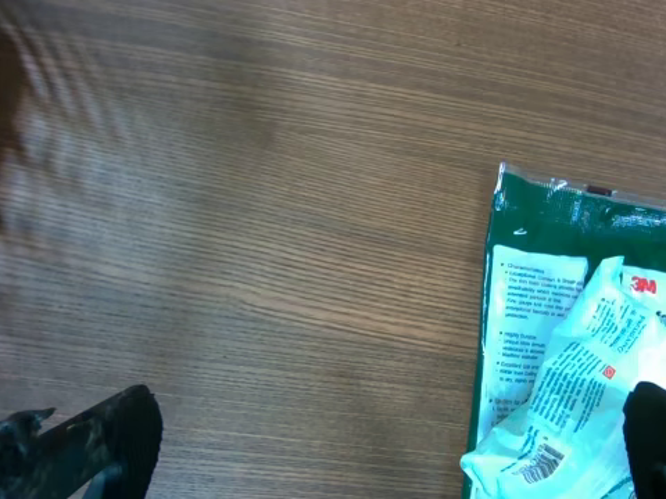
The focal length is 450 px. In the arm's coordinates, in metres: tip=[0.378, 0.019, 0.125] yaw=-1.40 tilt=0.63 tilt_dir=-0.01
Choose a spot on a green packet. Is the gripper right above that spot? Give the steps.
Green packet: at (565, 223)
Going straight down, the gripper lands at: (358, 360)
Error right in the picture: about 0.111 m
Error up in the picture: about 0.073 m
Picture right, in the arm's axes = (cos(yaw), sin(yaw)) = (cos(-1.40), sin(-1.40)) = (0.170, -0.985)
Picture up, in the arm's axes = (-sin(yaw), cos(yaw)) = (0.985, 0.170)
Move = error right * picture right + error up * picture up = 0.111 * (0.170, -0.985) + 0.073 * (0.985, 0.170) = (0.091, -0.097) m
New position = tip + move = (0.378, 0.019) + (0.091, -0.097) = (0.469, -0.078) m
Distance to move = sqrt(0.091^2 + (-0.097)^2) = 0.133 m
Lined up (within 0.02 m)? 0.133 >= 0.02, so no
